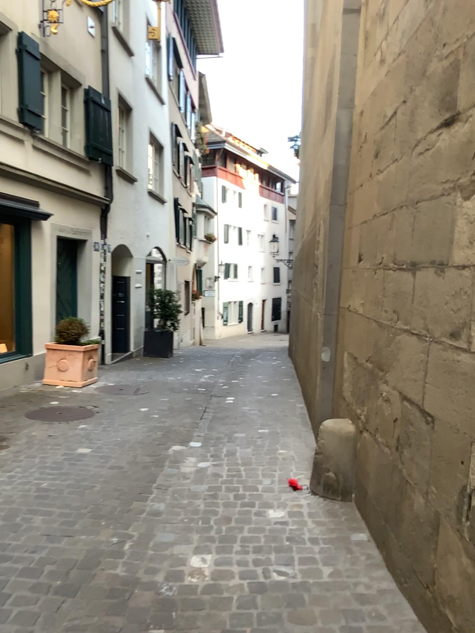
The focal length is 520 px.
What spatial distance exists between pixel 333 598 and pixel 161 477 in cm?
168

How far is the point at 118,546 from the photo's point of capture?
104 inches

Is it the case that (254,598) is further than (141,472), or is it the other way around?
(141,472)

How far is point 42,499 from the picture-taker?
3.17 metres

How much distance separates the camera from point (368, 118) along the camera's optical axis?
140 inches

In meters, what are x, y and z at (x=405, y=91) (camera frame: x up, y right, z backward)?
(1.11, 0.86, -2.66)

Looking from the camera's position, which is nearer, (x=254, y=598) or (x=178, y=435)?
(x=254, y=598)

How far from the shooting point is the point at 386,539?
2.48 m

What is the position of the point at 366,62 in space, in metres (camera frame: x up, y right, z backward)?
(1.76, 0.92, -3.73)

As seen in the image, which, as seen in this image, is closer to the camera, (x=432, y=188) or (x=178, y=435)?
(x=432, y=188)

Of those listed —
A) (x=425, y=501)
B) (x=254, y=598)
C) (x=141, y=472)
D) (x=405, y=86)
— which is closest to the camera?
(x=425, y=501)

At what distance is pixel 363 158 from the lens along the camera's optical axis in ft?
12.0

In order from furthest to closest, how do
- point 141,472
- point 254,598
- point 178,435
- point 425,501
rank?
point 178,435 → point 141,472 → point 254,598 → point 425,501

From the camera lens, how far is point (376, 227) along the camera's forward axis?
3125 millimetres

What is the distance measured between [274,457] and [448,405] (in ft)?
7.77

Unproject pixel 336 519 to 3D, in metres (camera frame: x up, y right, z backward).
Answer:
(-1.21, 0.57, -3.01)

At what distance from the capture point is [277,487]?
11.4 ft

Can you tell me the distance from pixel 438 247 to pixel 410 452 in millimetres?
893

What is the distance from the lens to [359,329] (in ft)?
11.6

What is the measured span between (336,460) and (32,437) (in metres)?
2.53

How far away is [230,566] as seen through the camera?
2.48 m

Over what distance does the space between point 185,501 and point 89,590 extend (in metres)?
1.03

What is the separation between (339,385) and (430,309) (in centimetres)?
205
